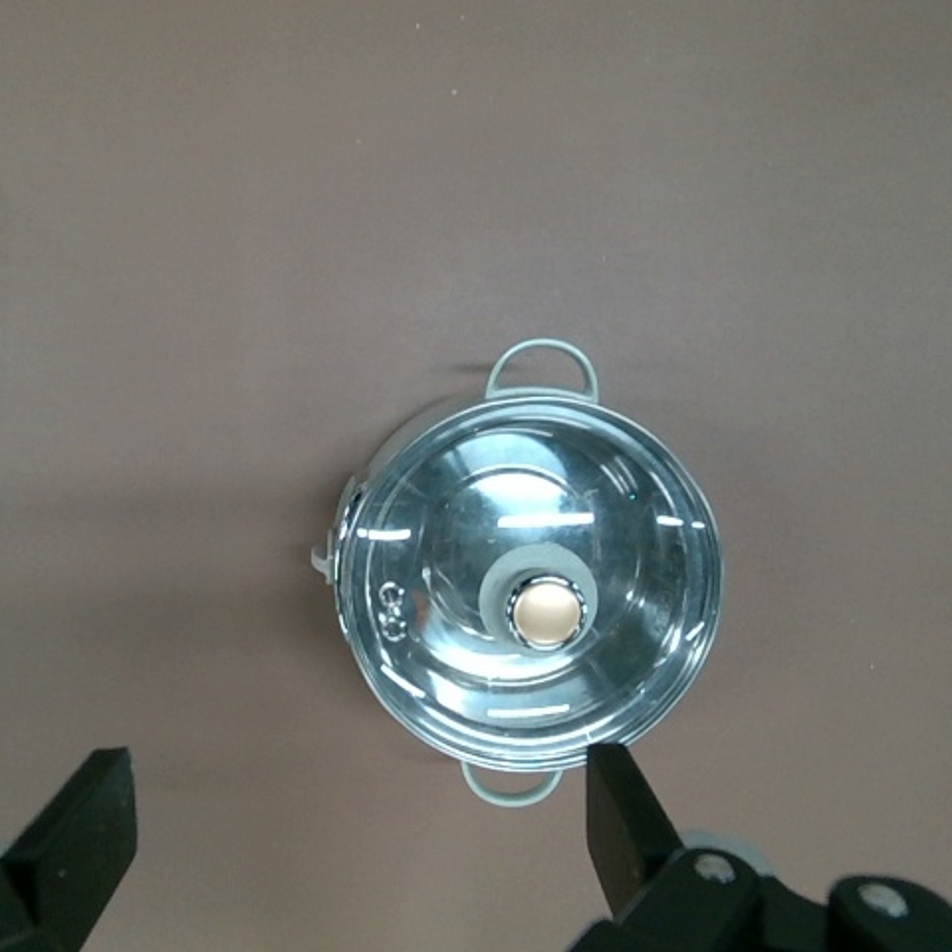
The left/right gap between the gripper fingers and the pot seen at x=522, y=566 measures 0.078 meters right.
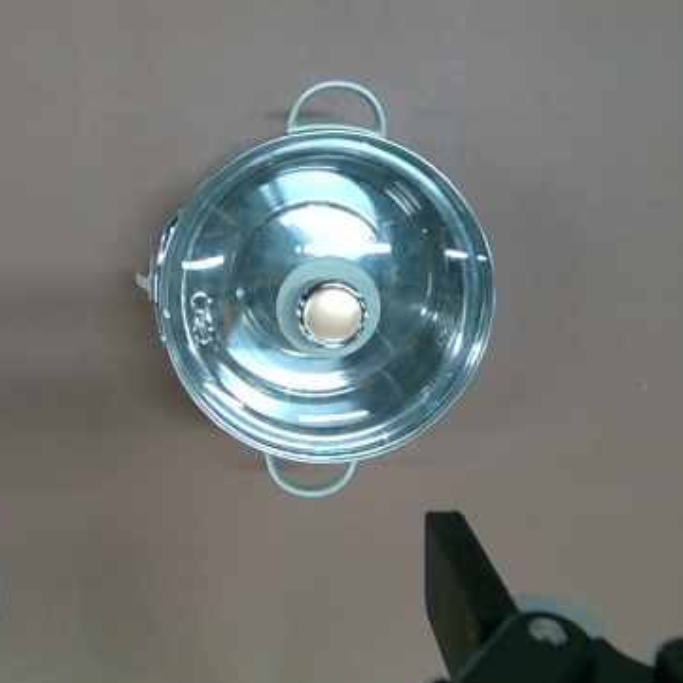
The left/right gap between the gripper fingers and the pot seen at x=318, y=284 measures 0.053 meters right.
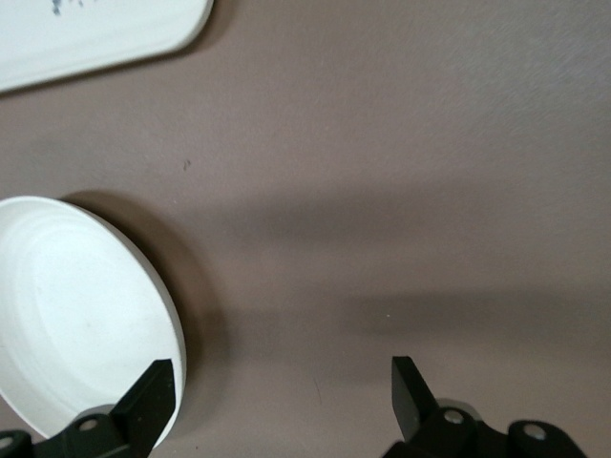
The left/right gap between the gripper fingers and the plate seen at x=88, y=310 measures 0.151 meters left.
